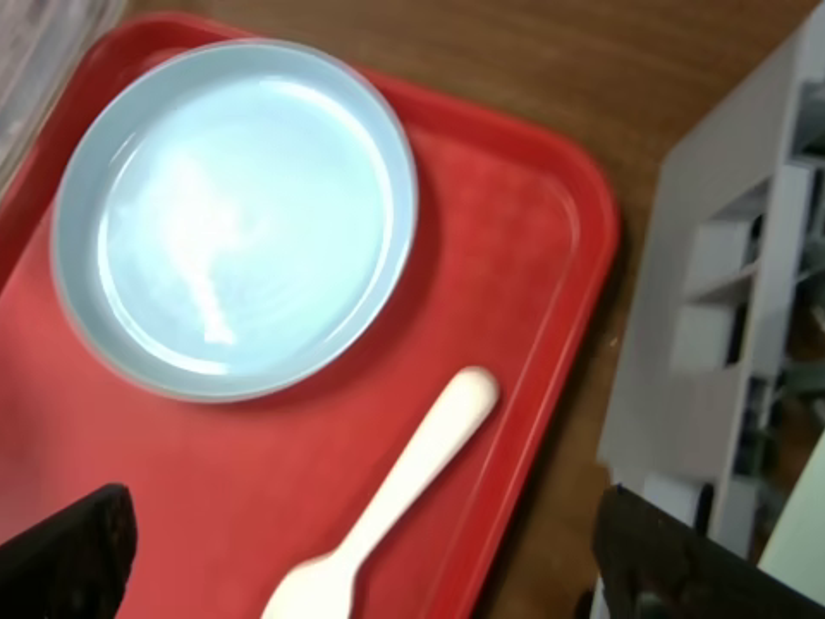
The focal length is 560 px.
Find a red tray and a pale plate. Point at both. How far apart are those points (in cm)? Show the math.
Red tray: pixel (9, 449), depth ≈ 28.4 cm
Pale plate: pixel (232, 217), depth ≈ 29.0 cm
Difference in the image plane ≈ 16.5 cm
Depth difference = 29.0 - 28.4 = 0.6 cm
Straight-line distance = √(difference in the image plane² + depth difference²) = √(16.5² + 0.6²) = 16.5 cm
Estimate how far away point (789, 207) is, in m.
0.16
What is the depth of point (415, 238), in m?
0.28
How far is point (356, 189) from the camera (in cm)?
28.0
